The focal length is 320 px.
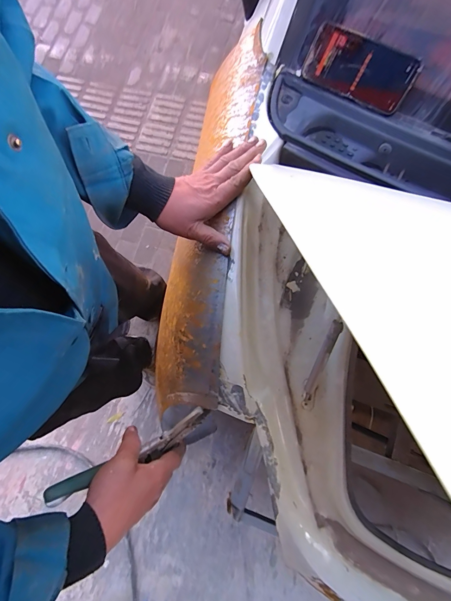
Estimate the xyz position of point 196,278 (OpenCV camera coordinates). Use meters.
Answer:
(-0.044, -0.034, 0.488)

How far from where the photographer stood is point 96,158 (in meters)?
0.40

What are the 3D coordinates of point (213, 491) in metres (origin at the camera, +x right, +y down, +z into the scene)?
(-0.042, 0.686, 1.161)

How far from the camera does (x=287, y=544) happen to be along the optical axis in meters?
0.47

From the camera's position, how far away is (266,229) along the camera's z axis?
529 mm

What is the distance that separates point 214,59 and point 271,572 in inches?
93.87

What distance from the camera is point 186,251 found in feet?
1.76

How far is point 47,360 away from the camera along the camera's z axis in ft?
0.78

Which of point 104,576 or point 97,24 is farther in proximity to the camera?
point 97,24

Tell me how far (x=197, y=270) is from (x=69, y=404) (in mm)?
357

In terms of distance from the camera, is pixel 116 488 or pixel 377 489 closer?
pixel 116 488

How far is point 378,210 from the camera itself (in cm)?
45.7

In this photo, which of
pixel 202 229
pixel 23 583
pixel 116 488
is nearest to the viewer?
pixel 23 583

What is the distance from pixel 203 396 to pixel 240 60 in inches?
22.66

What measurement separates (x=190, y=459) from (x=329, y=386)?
0.88 meters

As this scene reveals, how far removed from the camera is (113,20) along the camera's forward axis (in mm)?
2003

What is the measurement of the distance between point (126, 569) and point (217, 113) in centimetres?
132.0

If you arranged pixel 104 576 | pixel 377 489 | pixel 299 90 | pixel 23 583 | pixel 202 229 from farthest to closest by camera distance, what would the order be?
pixel 377 489 → pixel 104 576 → pixel 299 90 → pixel 202 229 → pixel 23 583

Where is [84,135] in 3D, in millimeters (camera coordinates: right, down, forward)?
(-166, -194, 380)

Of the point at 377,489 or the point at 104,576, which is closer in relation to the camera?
the point at 104,576

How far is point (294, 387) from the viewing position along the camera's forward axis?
49.7 centimetres

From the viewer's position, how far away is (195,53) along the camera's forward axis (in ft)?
5.99

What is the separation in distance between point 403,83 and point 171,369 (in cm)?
55.0
